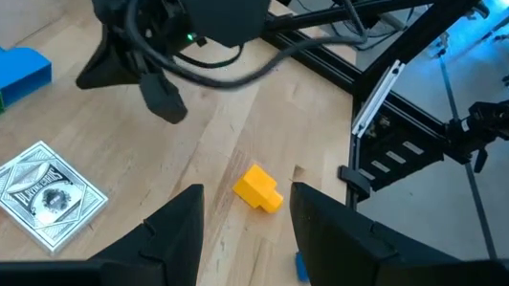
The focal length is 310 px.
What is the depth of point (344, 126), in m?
0.56
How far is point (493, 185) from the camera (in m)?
2.34
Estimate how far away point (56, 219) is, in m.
0.27
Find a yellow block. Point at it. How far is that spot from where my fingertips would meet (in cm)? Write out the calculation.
Where the fingertips would meet: pixel (245, 193), depth ≈ 11.0 cm
Yellow block: pixel (257, 188), depth ≈ 36.4 cm
Forward = object depth - fingertip depth = 36.4 - 11.0 = 25.4 cm
Right of the fingertips ≈ 3.8 cm
Down from the fingertips ≈ 4.0 cm
Straight-line distance = √(forward² + right² + down²) = √(25.4² + 3.8² + 4.0²) = 26.0 cm
